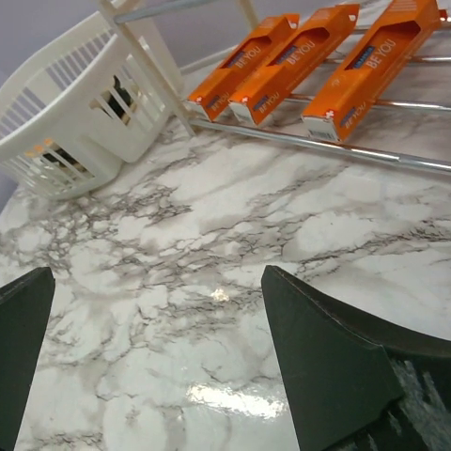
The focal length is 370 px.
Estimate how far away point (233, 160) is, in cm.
46.3
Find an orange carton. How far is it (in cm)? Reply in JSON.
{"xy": [357, 84], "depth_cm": 32.3}
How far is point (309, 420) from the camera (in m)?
0.100
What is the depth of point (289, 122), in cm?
44.2
